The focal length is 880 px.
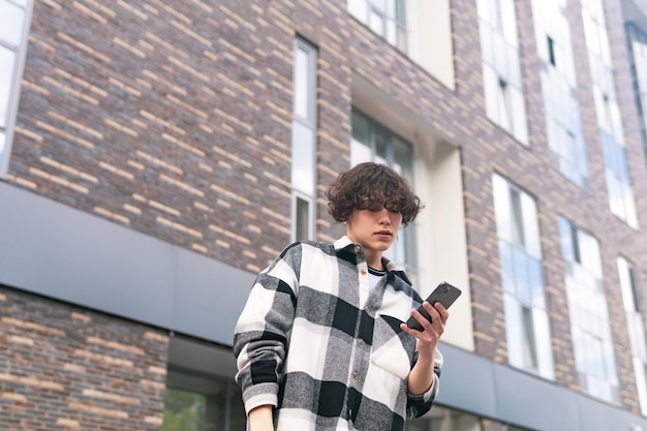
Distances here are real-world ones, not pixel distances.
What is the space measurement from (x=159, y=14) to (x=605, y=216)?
14.3m

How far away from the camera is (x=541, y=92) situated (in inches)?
786

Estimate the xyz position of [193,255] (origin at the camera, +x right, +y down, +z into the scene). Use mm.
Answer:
(-1467, 456, 9898)

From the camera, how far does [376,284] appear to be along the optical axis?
2912 millimetres

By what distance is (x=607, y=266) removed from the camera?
2092cm

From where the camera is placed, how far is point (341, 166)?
1298 cm

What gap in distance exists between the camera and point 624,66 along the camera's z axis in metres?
26.7

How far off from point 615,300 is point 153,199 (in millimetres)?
14351

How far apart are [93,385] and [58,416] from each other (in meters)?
0.49

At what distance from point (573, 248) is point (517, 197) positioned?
8.51 ft

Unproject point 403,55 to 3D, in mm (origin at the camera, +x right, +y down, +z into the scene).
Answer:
(1425, -2849, 15570)

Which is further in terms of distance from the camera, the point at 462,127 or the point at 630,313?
the point at 630,313

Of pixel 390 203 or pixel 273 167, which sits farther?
pixel 273 167

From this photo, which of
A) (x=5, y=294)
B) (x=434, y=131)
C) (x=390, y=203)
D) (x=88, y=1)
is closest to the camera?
(x=390, y=203)

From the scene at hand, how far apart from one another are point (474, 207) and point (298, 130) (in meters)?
4.80

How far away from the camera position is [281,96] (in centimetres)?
1211

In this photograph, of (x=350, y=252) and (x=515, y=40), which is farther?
(x=515, y=40)

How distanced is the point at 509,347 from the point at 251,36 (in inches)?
300

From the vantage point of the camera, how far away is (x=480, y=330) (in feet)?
49.4

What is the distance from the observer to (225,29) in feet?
37.9

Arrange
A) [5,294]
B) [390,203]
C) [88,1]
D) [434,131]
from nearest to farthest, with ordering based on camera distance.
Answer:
[390,203], [5,294], [88,1], [434,131]

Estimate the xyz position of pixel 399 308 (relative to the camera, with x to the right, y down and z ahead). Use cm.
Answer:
(25, 31, 292)

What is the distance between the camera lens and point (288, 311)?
2691 millimetres
